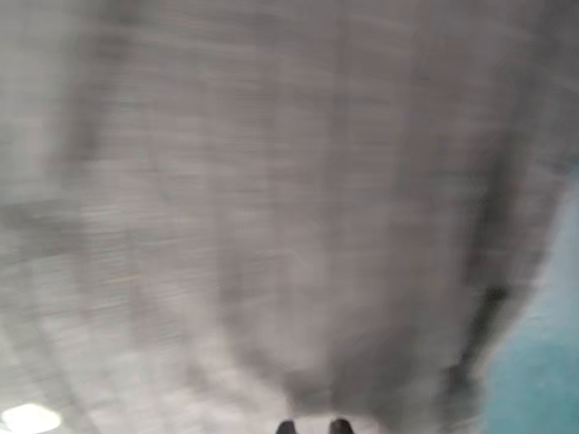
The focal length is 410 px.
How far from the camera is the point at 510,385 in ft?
0.378

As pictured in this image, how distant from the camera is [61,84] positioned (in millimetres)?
66

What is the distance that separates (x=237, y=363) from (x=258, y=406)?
17 millimetres

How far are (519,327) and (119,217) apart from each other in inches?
3.87

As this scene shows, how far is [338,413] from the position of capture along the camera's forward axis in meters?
0.110

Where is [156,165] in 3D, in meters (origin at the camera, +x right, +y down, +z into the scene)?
(-0.022, -0.008, 0.070)

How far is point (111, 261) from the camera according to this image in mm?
85

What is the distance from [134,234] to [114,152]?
0.017 m

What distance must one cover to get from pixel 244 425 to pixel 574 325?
3.52 inches

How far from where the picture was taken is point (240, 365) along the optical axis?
10.1 cm

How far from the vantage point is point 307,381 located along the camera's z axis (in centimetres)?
10.4

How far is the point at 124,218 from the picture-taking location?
7.8cm

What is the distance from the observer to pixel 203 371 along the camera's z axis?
103 mm

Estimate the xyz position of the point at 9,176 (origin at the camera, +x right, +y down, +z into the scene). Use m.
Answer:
(-0.053, -0.007, 0.079)

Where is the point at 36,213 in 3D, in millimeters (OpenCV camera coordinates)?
(-50, -1, 82)

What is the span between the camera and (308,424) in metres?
0.112

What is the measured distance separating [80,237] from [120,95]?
0.105ft

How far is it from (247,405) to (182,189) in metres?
0.064
